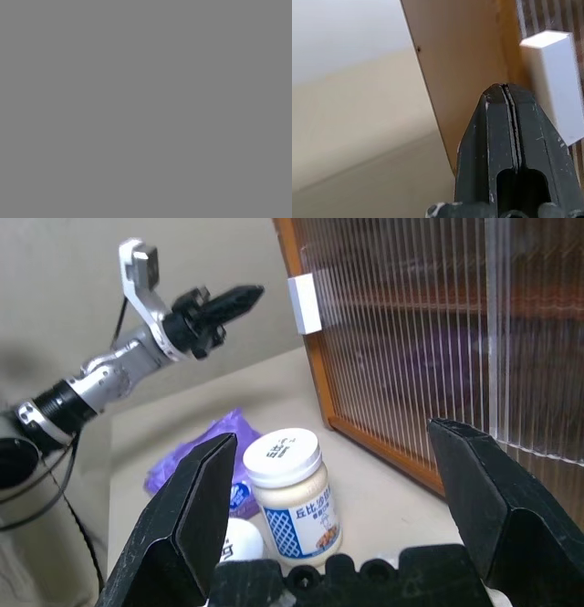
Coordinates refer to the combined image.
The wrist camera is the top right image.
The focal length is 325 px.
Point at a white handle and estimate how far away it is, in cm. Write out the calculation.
Position in the image: (555, 82)
Opposite edges: (543, 31), (573, 143)
Span in the image = sqrt((573 - 543)**2 + (143 - 31)**2) = 116 px
True span ~ 5.4 cm
Distance from the camera = focal length * true span / span in the image = 325 * 5.4 / 116 = 15.1 cm
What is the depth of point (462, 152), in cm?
7.3
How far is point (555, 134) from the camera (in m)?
0.078
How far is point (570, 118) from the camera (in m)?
0.149
